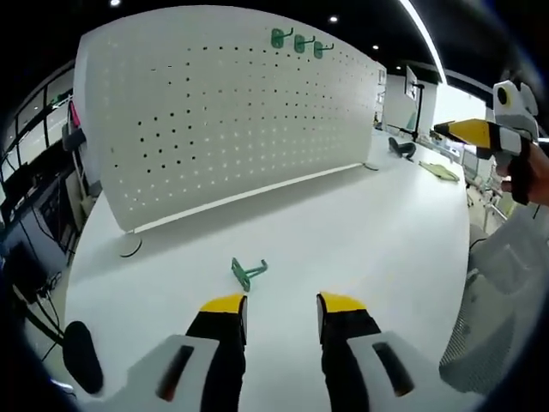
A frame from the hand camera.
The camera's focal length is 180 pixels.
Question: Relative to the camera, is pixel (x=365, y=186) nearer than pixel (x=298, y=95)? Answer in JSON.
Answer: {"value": false}

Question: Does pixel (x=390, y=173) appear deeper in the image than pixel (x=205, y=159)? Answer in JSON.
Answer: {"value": true}

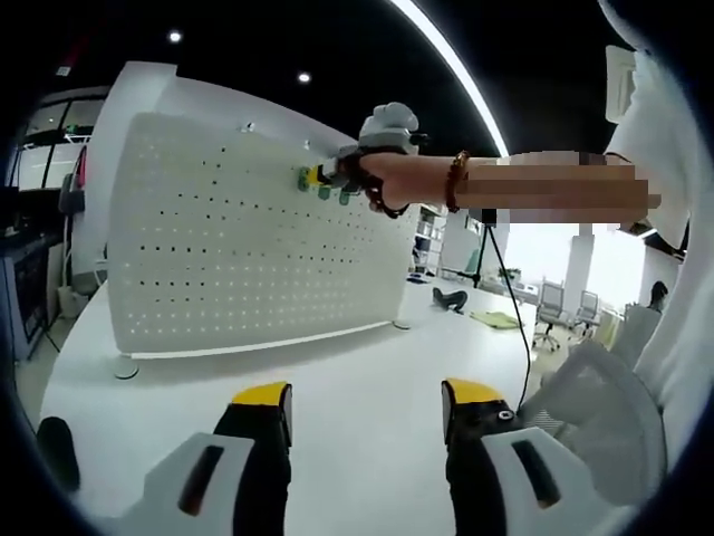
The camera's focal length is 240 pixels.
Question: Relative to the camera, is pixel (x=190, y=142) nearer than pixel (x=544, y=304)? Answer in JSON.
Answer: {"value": true}

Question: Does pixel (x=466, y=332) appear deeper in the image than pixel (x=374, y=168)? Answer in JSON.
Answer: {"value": true}

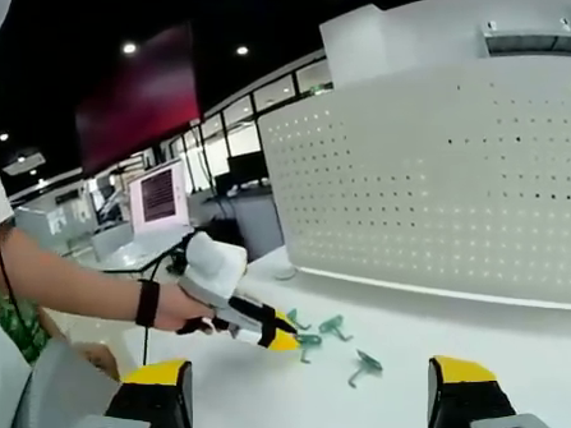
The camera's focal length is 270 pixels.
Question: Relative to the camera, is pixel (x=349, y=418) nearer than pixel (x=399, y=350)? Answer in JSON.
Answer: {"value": true}

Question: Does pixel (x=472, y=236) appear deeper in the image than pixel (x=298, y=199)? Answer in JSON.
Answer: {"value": false}

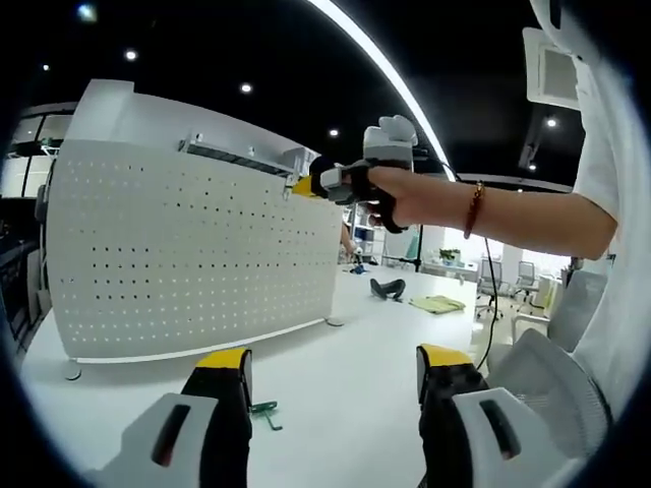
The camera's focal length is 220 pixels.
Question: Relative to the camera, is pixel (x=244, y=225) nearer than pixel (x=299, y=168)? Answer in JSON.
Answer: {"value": true}

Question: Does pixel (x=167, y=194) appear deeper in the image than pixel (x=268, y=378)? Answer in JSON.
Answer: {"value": false}

